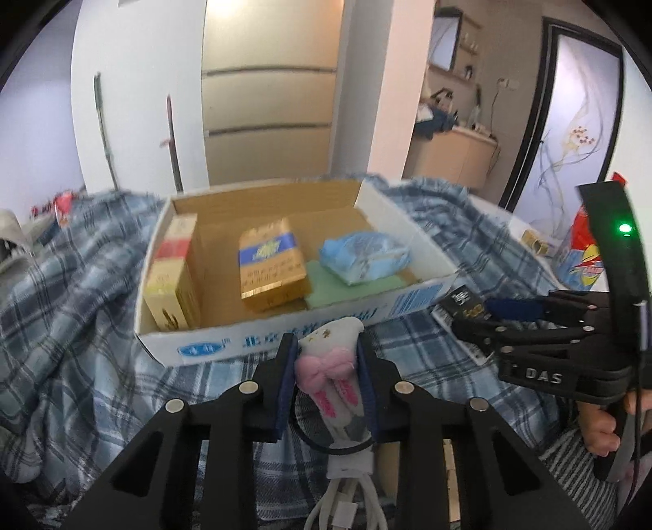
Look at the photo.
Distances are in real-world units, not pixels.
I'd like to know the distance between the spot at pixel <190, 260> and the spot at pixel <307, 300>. Close to 9.0 cm.
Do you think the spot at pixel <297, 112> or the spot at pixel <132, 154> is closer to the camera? The spot at pixel <297, 112>.
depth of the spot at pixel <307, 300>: Approximately 18.6 cm.
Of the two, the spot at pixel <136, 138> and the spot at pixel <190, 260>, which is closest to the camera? Looks like the spot at pixel <190, 260>.
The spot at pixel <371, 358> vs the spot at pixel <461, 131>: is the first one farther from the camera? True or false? False
